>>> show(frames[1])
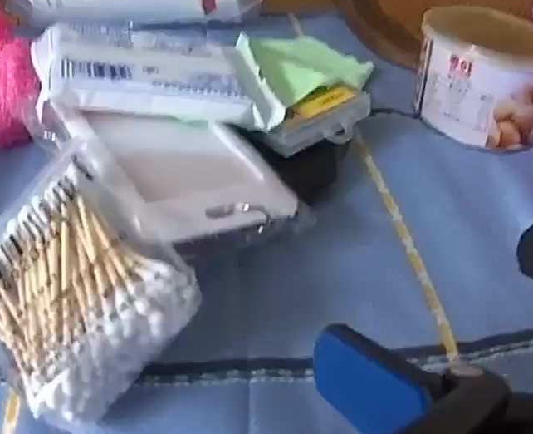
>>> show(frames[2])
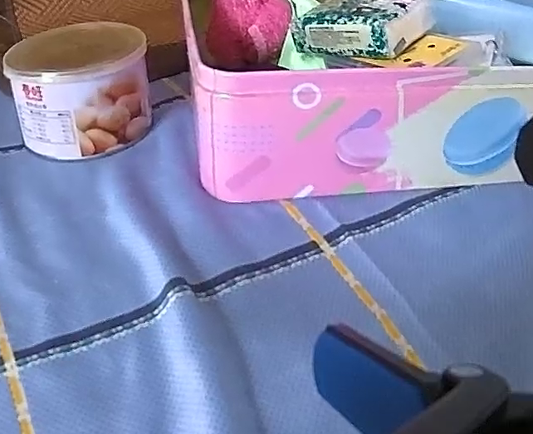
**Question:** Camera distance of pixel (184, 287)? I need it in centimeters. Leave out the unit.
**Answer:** 25.8

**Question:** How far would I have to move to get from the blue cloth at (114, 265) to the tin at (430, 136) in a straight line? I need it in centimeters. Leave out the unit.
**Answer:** 16.3

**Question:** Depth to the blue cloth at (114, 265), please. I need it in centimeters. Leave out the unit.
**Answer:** 26.9

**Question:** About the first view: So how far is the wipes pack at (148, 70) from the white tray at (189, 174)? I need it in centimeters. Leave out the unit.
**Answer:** 5.7

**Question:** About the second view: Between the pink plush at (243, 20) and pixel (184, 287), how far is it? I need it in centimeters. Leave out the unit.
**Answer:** 20.1

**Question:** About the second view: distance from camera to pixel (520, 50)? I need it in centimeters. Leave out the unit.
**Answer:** 42.5

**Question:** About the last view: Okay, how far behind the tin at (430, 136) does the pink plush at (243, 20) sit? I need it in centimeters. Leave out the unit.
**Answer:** 8.6

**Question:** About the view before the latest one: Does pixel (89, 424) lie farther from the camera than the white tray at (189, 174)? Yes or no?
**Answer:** no

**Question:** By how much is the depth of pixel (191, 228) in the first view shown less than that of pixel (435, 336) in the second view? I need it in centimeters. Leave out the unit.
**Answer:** 3.8

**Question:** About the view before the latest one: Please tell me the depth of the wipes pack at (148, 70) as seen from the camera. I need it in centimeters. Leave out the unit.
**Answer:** 25.8

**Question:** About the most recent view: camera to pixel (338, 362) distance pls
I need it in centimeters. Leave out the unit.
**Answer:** 13.1

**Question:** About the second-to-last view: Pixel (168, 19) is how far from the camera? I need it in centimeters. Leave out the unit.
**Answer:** 42.0

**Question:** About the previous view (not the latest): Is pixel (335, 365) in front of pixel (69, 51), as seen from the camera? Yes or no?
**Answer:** yes

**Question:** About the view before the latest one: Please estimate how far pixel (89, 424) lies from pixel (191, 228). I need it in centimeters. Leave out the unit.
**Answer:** 7.3

